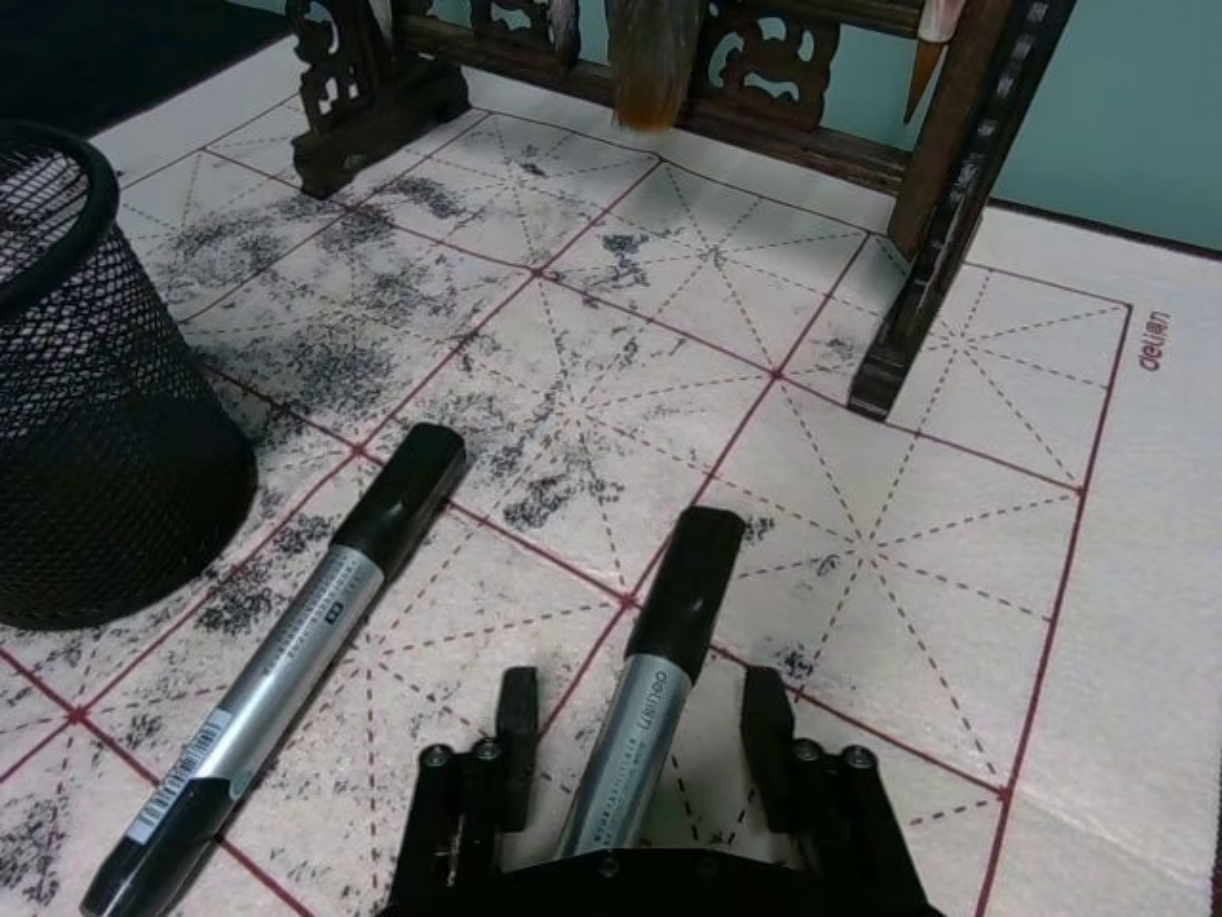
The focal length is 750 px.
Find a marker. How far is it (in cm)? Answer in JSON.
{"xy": [155, 860], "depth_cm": 15.2}
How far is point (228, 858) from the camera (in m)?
0.164
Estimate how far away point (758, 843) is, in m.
0.166
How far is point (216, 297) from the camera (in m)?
0.286
